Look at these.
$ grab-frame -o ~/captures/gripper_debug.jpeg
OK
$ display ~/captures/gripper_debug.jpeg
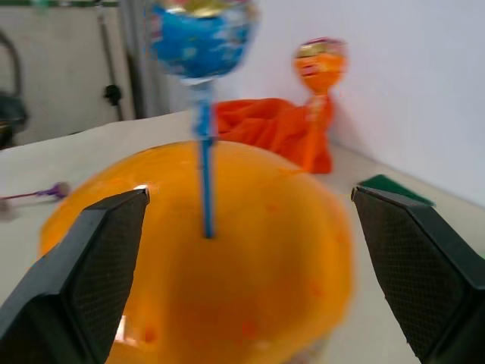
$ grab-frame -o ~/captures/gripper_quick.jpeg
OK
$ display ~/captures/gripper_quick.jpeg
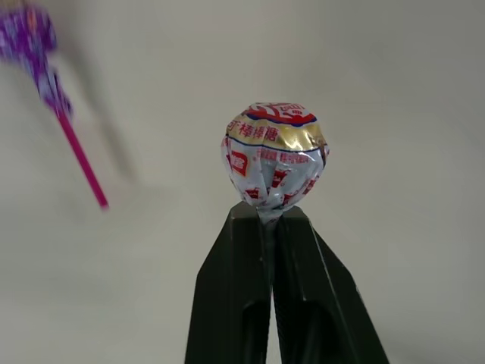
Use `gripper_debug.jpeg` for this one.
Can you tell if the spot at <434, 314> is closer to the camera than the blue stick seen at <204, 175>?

Yes.

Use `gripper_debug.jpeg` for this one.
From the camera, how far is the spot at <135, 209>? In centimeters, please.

Estimated at 8.9cm.

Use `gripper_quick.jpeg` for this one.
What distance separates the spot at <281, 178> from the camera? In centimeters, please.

Depth: 7.5cm.

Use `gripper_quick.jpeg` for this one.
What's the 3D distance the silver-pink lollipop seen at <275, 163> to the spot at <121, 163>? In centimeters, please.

roughly 11.6cm

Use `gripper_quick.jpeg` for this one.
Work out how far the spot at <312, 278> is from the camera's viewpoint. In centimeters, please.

Close to 6.5cm.

